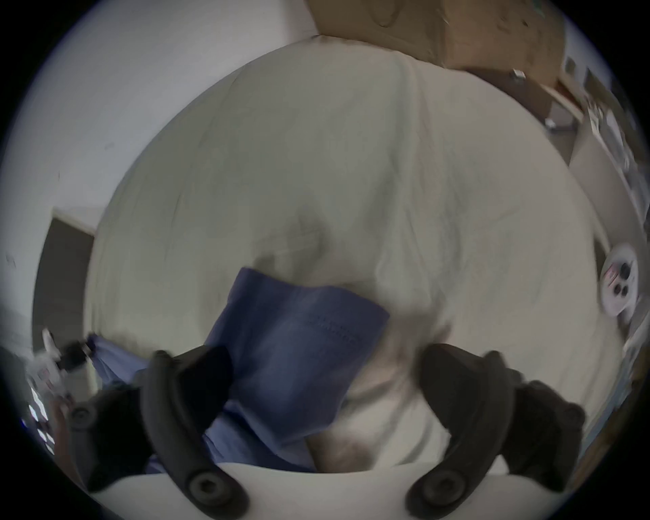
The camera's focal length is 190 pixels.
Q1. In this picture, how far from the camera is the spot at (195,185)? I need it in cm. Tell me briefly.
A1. Approximately 16.9 cm.

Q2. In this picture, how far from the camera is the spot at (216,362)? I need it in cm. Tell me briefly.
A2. Approximately 6.2 cm.

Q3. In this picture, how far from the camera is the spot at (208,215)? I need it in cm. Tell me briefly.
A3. Approximately 14.5 cm.

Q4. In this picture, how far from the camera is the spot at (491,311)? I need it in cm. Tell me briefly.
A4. Approximately 7.5 cm.

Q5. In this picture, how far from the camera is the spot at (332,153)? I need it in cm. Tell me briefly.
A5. Approximately 12.7 cm.

